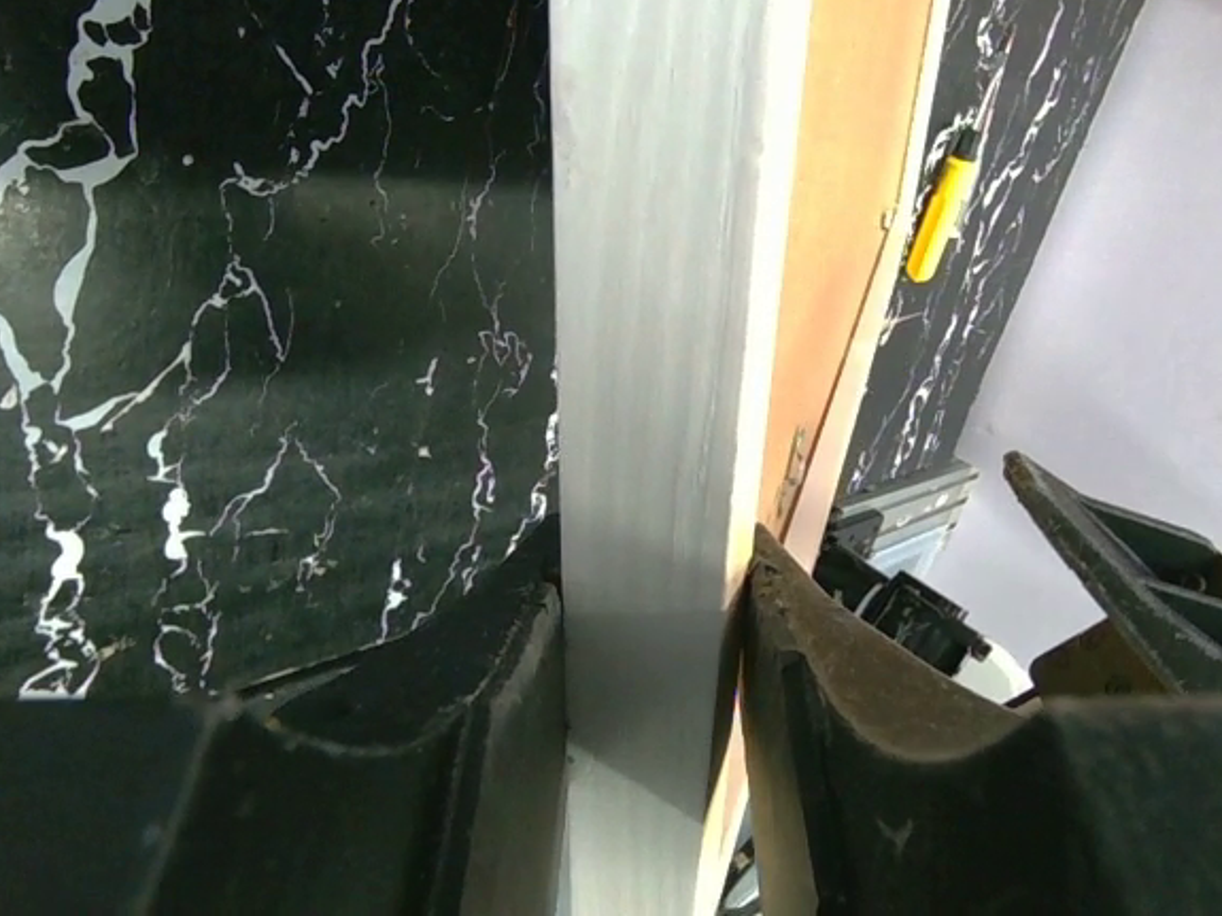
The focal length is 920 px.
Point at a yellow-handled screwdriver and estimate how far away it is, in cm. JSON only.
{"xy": [959, 171], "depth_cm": 58.2}
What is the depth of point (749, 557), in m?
0.114
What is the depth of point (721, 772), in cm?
12.5
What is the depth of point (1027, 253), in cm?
77.0
